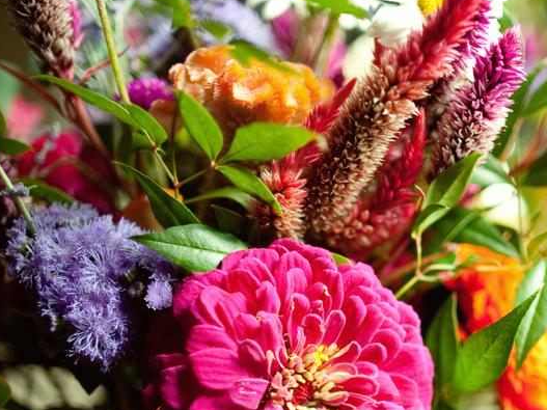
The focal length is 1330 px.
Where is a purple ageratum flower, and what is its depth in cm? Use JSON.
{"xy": [89, 277], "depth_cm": 43.4}
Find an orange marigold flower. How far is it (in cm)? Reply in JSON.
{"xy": [540, 364], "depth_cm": 50.1}
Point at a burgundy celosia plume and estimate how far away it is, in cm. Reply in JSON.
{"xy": [391, 100], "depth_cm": 41.9}
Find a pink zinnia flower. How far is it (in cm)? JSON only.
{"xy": [289, 389], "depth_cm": 42.8}
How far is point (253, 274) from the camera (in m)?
0.423
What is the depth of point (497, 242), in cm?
49.4
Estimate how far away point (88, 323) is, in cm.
43.2
